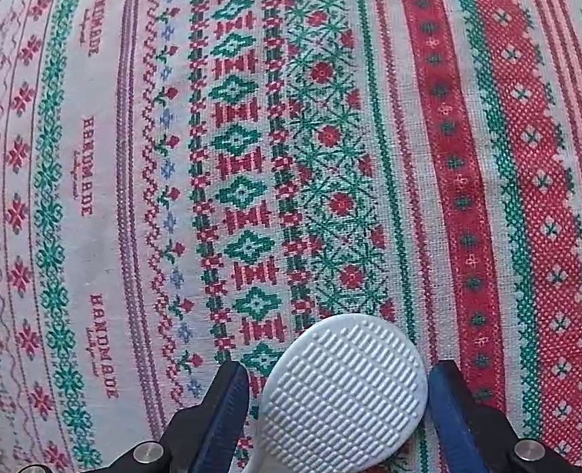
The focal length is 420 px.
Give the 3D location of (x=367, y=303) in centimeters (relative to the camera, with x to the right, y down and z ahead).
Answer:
(2.3, 2.0, 12.4)

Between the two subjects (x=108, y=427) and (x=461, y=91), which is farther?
(x=108, y=427)

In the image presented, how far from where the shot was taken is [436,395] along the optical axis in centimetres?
10.5

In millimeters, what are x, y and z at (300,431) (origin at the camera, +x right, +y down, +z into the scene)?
(2, 61, 120)

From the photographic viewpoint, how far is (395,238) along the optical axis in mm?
123

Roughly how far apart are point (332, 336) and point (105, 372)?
0.095 meters

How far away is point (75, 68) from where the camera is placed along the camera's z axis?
0.530ft

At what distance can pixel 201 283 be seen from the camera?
139 mm

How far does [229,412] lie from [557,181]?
0.117m

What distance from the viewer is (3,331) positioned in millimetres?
168

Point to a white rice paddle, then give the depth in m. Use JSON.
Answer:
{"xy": [343, 404], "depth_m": 0.117}

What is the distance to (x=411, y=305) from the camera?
0.121m

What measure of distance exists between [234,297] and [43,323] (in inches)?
3.80

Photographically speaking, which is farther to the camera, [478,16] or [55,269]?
[55,269]

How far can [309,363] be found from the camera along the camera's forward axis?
12.1 cm

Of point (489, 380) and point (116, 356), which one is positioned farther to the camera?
point (116, 356)

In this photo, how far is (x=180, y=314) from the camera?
0.141 metres

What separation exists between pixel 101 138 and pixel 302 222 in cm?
9.2
